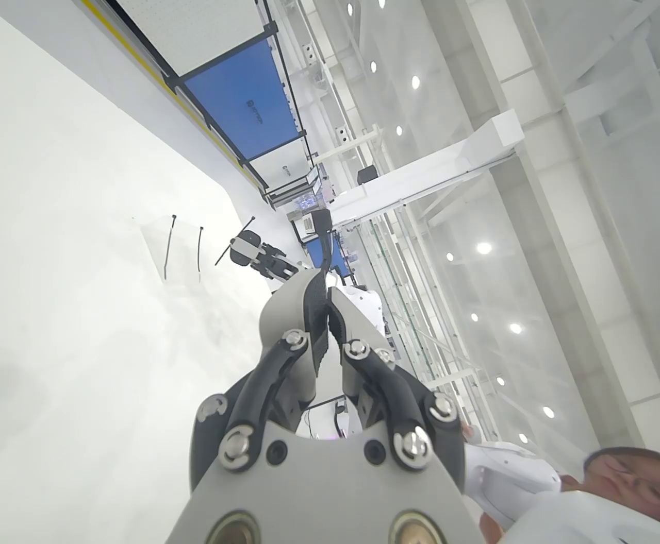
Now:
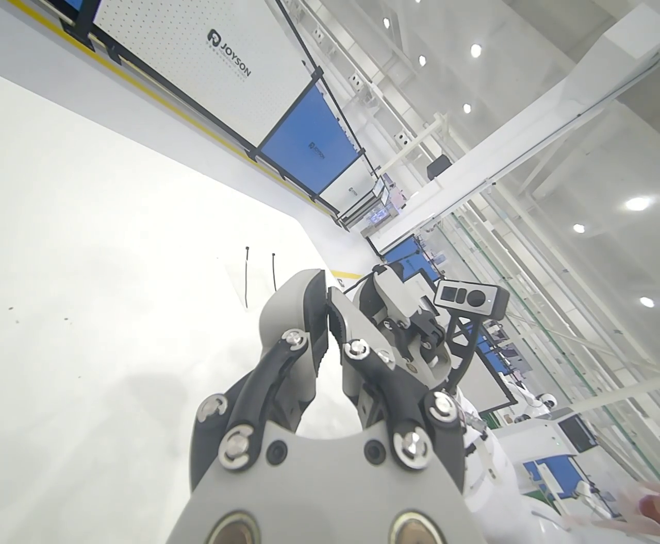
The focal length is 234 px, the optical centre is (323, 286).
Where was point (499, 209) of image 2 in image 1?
[404, 227]
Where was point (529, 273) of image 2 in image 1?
[413, 284]
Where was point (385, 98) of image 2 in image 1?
[334, 86]
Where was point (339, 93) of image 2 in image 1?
[290, 57]
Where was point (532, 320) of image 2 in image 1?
[408, 321]
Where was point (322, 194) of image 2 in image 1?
[252, 162]
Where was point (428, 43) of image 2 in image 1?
[381, 53]
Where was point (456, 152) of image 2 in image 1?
[383, 167]
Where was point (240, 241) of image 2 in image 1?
[157, 201]
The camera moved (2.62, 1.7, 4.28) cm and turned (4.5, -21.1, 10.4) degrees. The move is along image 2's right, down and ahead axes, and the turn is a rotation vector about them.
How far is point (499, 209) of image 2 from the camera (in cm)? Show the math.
Same point in image 1: (404, 227)
Lens distortion: small
With the camera's turn undone = (404, 227) rotated by (-4.5, 21.1, -10.4) degrees = (502, 210)
Shift in x = 502 - 499 = 3 px, too small to triangulate
Estimated depth ≈ 399.2 cm
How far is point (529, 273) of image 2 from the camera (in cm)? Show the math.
Same point in image 1: (413, 284)
Lens distortion: small
With the camera's turn undone = (413, 284) rotated by (-4.5, 21.1, -10.4) degrees = (533, 275)
Shift in x = 533 - 529 = 4 px, too small to triangulate
Estimated depth ≈ 404.2 cm
